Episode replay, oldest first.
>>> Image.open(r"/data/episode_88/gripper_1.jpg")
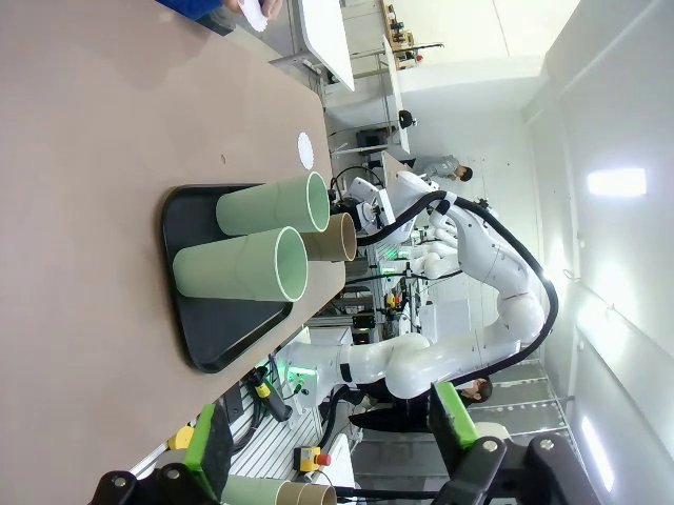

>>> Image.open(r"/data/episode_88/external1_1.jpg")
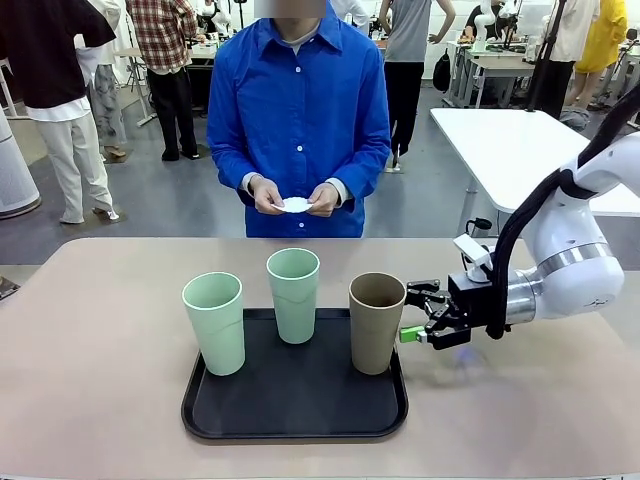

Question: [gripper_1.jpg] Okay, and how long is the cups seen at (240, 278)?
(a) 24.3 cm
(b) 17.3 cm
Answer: b

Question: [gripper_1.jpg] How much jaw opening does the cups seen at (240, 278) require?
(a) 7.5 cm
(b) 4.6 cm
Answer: a

